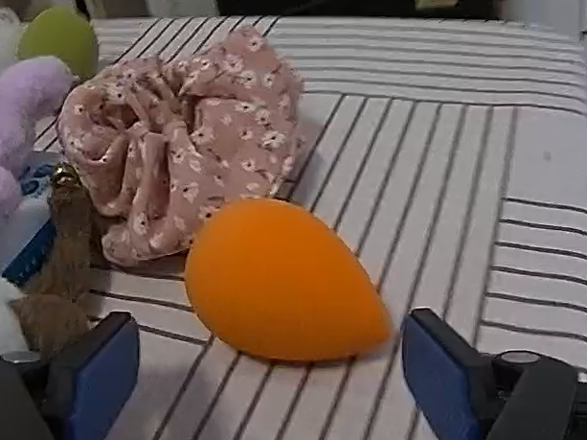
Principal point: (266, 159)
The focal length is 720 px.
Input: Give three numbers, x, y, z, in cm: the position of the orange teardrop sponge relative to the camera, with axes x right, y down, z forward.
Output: (0.3, 3.0, 17.0)
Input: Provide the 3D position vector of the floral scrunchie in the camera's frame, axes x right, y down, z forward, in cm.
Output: (-2.6, -0.7, 22.0)
